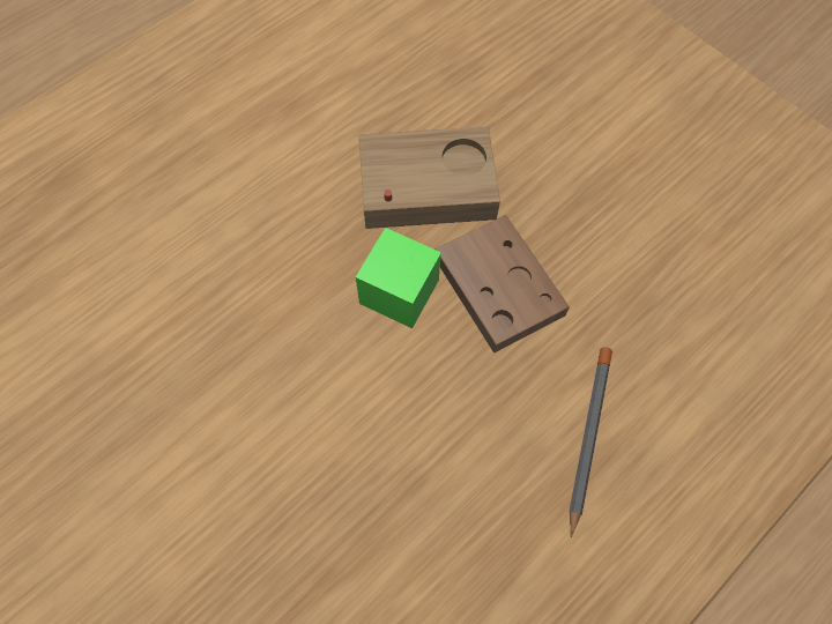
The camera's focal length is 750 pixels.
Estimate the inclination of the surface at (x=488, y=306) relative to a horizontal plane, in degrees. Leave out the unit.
1
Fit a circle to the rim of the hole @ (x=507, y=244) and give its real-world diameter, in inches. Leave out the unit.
0.3
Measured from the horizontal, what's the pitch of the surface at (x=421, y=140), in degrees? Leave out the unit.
0
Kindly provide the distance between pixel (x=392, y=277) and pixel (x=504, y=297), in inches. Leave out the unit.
3.2
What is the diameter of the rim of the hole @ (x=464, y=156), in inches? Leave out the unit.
1.3
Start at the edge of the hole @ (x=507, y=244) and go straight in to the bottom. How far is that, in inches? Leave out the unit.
0.3
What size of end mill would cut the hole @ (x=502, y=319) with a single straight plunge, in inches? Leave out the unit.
0.6
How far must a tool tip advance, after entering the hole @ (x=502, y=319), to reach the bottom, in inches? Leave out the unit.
0.3
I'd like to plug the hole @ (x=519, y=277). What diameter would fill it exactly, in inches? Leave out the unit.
0.7
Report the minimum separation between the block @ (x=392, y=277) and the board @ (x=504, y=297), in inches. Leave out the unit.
0.2
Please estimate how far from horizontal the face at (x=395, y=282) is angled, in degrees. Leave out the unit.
0
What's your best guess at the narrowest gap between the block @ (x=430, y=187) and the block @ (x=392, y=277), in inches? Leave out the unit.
1.0
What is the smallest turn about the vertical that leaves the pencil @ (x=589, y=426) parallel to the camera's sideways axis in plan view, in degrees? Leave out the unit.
74
